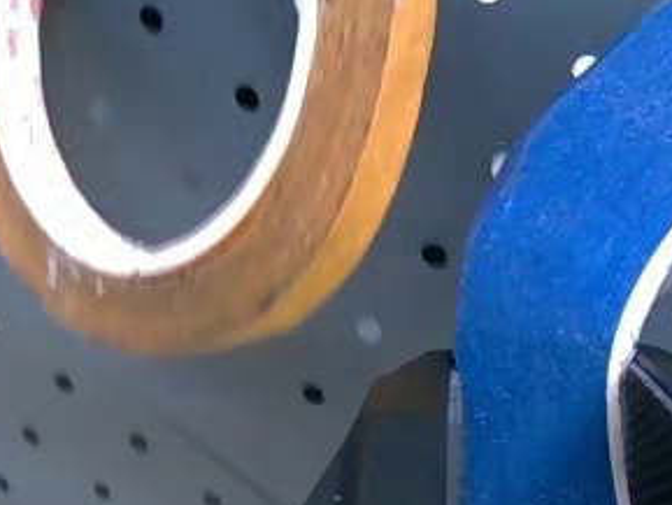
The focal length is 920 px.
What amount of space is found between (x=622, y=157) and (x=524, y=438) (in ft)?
0.104

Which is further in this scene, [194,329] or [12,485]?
[12,485]

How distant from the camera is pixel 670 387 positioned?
0.082 m

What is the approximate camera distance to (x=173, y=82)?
0.182m

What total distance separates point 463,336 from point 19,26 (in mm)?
131

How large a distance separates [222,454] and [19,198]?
78mm

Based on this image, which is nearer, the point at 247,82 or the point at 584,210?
the point at 584,210

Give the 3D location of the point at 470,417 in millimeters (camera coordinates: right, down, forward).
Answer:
(15, 18, 98)

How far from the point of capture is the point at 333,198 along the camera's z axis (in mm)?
147

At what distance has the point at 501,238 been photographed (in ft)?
0.318

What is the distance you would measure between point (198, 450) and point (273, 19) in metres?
0.111

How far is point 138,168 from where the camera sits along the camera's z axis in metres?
0.194

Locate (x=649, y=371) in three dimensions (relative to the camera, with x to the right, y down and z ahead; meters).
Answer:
(0.031, 0.012, 0.088)

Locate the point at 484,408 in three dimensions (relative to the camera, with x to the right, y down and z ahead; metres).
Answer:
(0.016, 0.017, 0.098)

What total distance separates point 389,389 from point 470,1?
0.290ft

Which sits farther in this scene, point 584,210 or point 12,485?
point 12,485

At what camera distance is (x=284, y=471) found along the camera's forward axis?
0.222 meters

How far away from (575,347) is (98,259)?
0.381 feet

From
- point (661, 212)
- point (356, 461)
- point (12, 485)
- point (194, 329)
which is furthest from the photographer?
point (12, 485)

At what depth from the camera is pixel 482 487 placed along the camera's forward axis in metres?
0.097

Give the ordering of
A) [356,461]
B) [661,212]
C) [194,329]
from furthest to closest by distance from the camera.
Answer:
[194,329]
[661,212]
[356,461]

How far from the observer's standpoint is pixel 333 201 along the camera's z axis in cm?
14.7

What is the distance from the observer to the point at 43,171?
198mm
